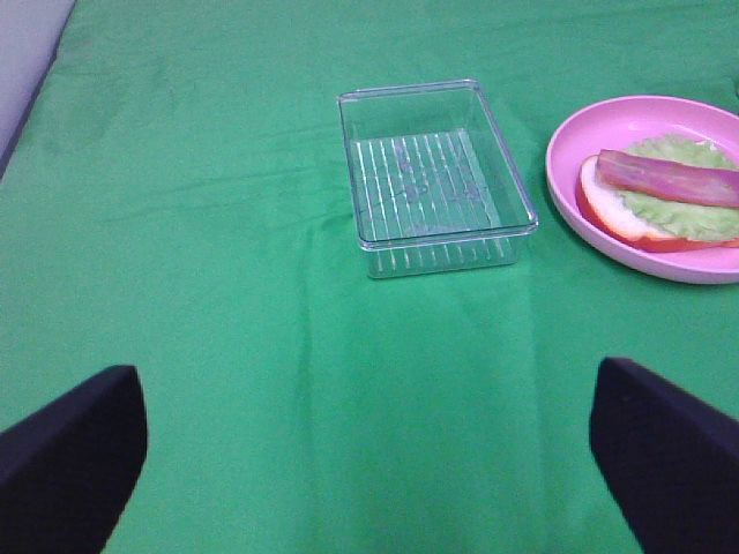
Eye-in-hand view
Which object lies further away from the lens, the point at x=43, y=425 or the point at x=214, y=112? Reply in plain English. Farther: the point at x=214, y=112
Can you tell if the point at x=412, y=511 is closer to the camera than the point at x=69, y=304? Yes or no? yes
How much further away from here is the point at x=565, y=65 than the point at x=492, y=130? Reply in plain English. It's 14.0 centimeters deeper.
